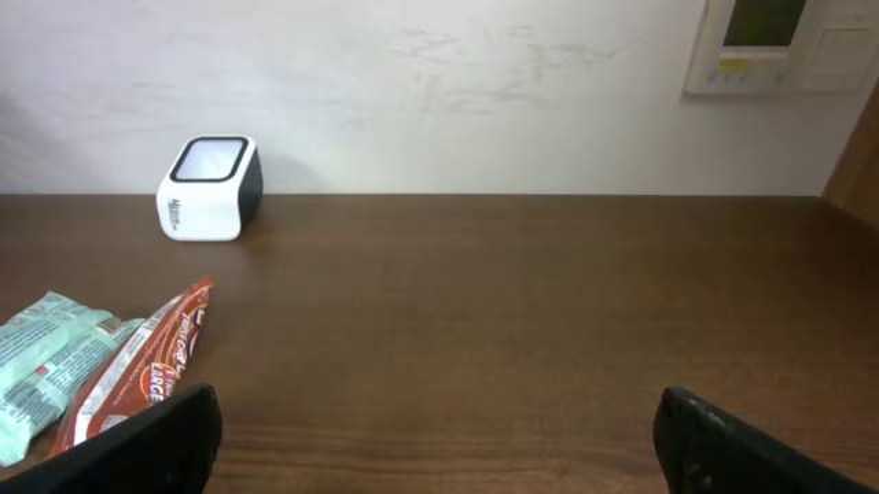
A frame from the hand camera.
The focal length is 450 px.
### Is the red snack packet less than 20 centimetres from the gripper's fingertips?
nope

